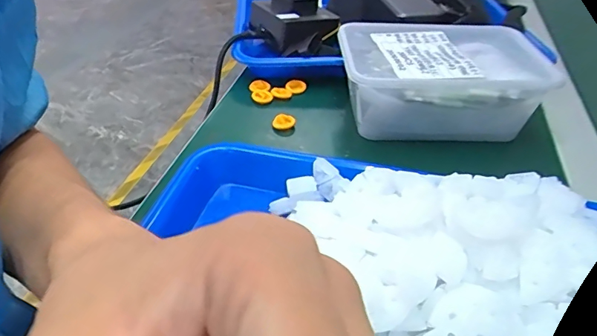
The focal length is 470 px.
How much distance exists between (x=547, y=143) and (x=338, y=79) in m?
0.194

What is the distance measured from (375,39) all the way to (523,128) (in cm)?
15.0

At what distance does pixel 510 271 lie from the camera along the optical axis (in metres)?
0.222

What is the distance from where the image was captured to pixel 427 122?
385 mm

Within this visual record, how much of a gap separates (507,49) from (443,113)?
0.098m

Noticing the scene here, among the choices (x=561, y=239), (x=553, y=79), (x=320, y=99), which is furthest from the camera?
(x=320, y=99)

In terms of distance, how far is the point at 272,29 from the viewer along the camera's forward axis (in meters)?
0.500

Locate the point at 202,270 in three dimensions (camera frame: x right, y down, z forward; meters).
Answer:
(-0.021, 0.022, 0.102)

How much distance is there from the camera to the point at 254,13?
51.7cm

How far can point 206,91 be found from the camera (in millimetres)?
1724

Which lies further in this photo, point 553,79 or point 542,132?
point 542,132

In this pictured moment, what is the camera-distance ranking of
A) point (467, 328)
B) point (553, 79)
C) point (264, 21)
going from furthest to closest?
point (264, 21) → point (553, 79) → point (467, 328)

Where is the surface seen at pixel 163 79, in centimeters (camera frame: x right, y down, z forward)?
(-56.1, -36.6, 194.8)

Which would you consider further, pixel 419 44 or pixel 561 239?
pixel 419 44

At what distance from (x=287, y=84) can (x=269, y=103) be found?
0.037m

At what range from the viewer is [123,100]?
5.625ft

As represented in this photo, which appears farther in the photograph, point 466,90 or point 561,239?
point 466,90

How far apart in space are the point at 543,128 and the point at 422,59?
0.117 m

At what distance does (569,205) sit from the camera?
24.6 cm

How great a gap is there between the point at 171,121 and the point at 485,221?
1.490m

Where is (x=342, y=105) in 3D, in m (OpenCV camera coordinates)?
(0.041, -0.059, 0.438)

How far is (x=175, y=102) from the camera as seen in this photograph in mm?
1748

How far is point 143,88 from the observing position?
177.7 cm
